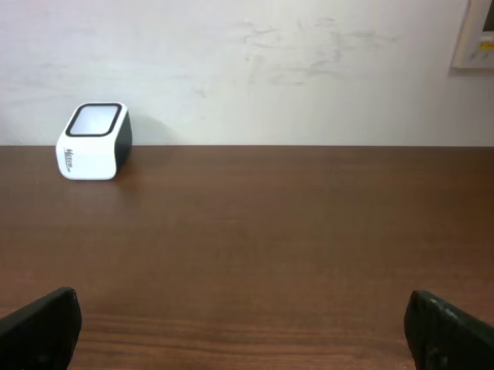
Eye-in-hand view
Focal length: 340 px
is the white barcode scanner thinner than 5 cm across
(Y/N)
N
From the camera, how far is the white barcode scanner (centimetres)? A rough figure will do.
49
